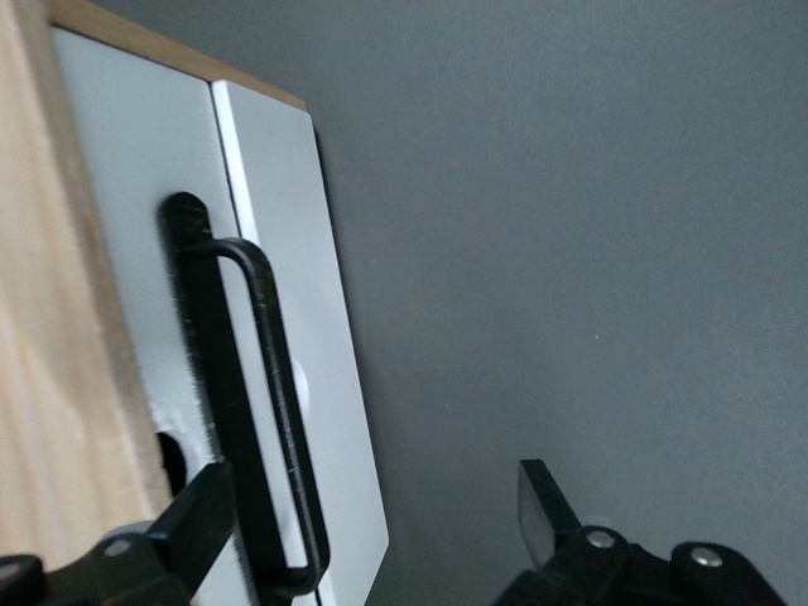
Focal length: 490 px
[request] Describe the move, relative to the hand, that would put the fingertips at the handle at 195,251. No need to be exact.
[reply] Left 8 cm; up 8 cm; forward 4 cm.
